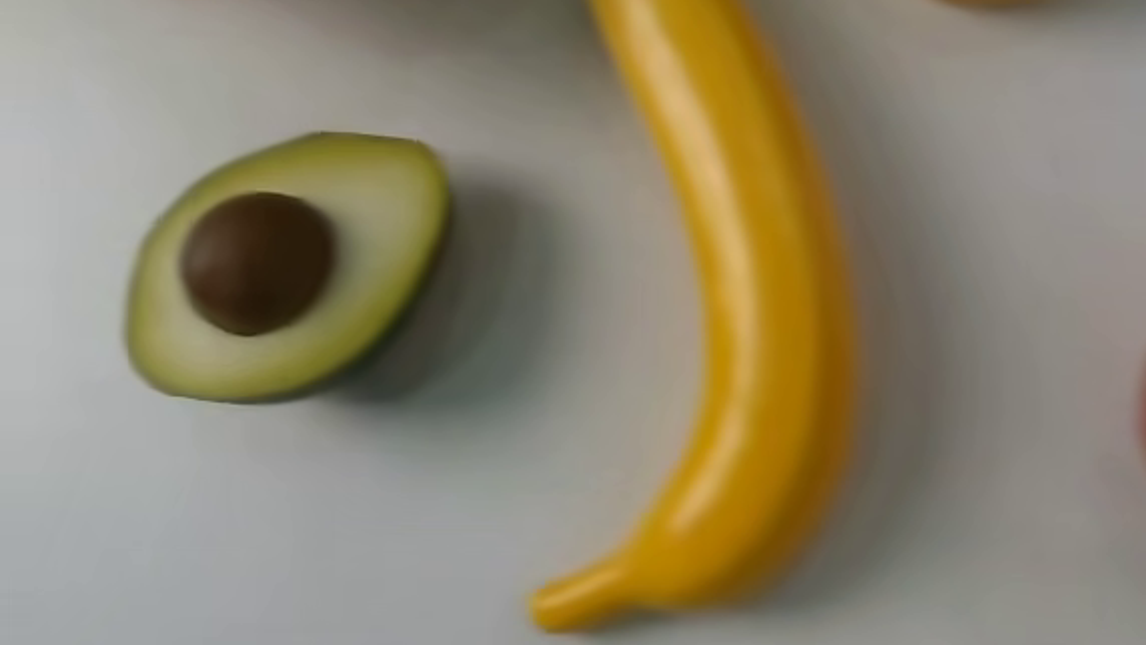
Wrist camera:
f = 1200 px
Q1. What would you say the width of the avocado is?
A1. 77 mm

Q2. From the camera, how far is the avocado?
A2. 296 mm

